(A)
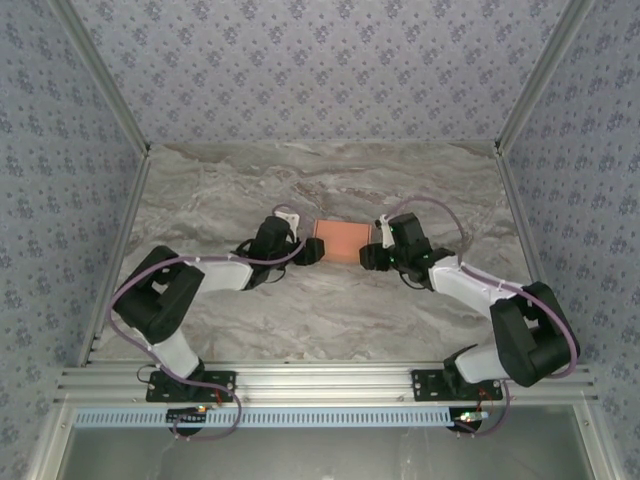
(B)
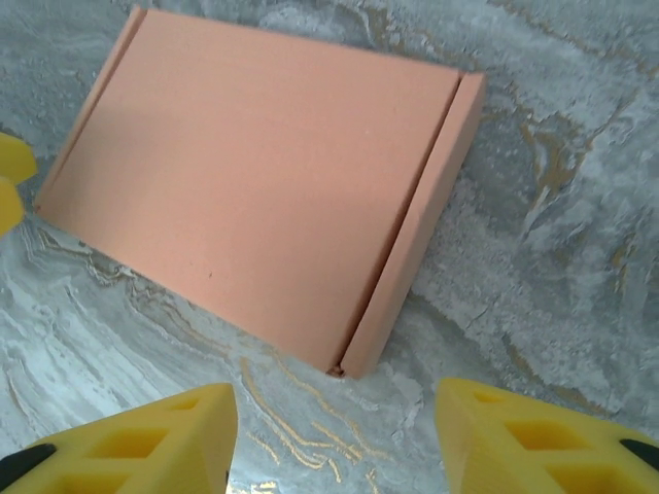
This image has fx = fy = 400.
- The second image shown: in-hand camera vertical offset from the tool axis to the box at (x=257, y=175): up: 0.03 meters
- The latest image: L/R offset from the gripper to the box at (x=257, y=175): left: 0.03 meters
